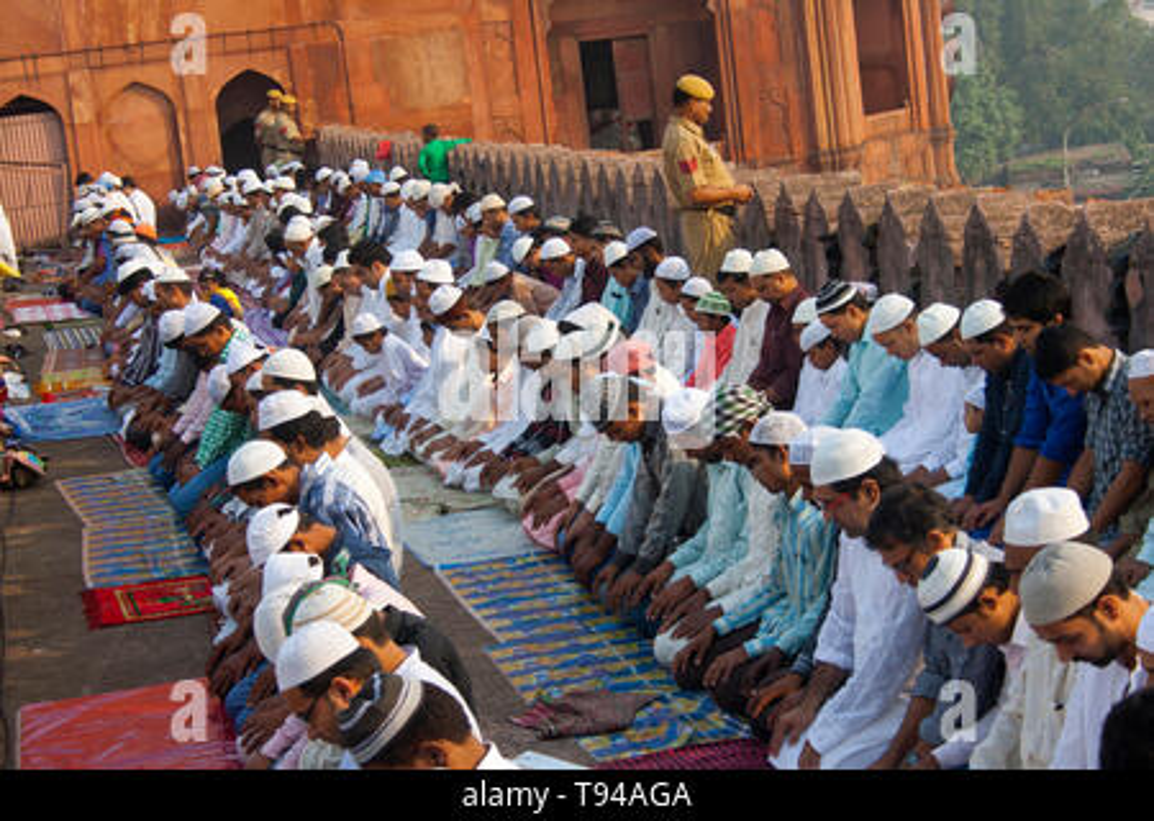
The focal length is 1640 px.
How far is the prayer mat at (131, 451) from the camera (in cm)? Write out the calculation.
Endpoints: (111, 438), (148, 462)
Actual span ≈ 28.3 cm
Apparent span = sqrt((148 - 111)^2 + (462 - 438)^2) = 44 px
Distance from the camera = focal length * actual span / apparent span = 1640 * 28.3 / 44 = 1054.8 cm
